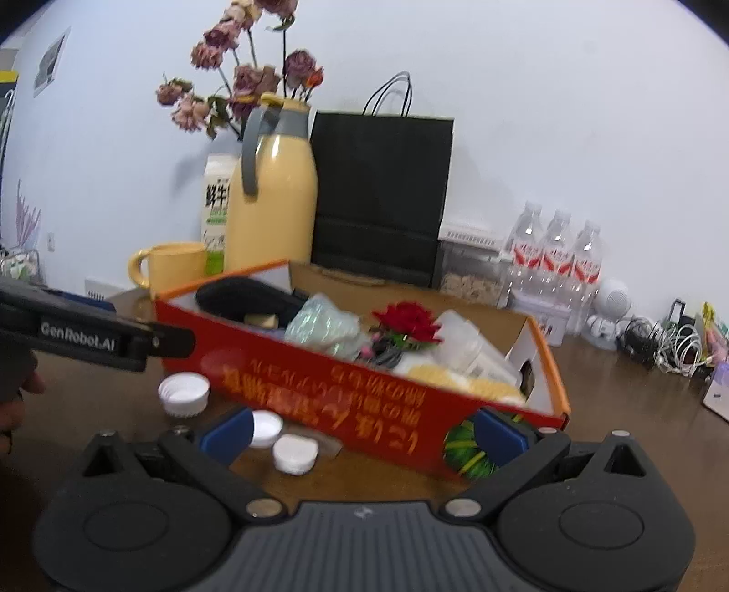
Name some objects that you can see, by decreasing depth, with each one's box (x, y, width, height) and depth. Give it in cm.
- clear plastic bottle: [503, 202, 40, 96], 55.4 cm
- clear plastic bottle: [560, 221, 43, 114], 53.9 cm
- clear plastic bottle: [539, 210, 34, 92], 53.7 cm
- black paper bag: [311, 112, 142, 174], 52.4 cm
- small white fan: [582, 278, 49, 73], 51.1 cm
- dried pink flower: [156, 82, 27, 24], 48.2 cm
- dried pink flower: [172, 94, 38, 38], 44.4 cm
- yellow thermos jug: [225, 93, 92, 178], 43.6 cm
- yellow mug: [128, 242, 79, 56], 41.4 cm
- dried pink flower: [285, 50, 31, 39], 41.3 cm
- clear plastic container: [432, 310, 89, 77], 26.9 cm
- red rose flower: [372, 302, 69, 41], 26.5 cm
- white plastic bottle cap: [158, 372, 52, 46], 22.7 cm
- white plastic bottle cap: [250, 410, 33, 39], 22.3 cm
- red cardboard box: [155, 262, 415, 216], 20.4 cm
- white plastic bottle cap: [272, 434, 46, 41], 19.9 cm

